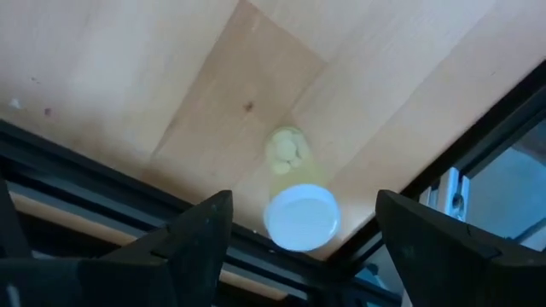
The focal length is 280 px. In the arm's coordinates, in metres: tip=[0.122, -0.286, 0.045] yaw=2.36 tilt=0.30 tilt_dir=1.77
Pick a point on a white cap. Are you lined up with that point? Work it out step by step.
White cap: pixel (302, 214)
Spot straight below the gripper: (300, 204)
Error right in the picture ≈ -0.004 m
Error up in the picture ≈ 0.004 m
Picture right, in the arm's axes = (cos(yaw), sin(yaw)) = (cos(2.36), sin(2.36)) = (-0.710, 0.704)
Picture up, in the arm's axes = (-sin(yaw), cos(yaw)) = (-0.704, -0.710)
Move = error right * picture right + error up * picture up = -0.004 * (-0.710, 0.704) + 0.004 * (-0.704, -0.710) = (0.000, -0.006) m
Target = tip + move = (0.122, -0.286) + (0.000, -0.006) = (0.122, -0.292) m
Distance to move = sqrt(0.000^2 + (-0.006)^2) = 0.006 m
Lined up (within 0.02 m)? 0.006 < 0.02, so yes
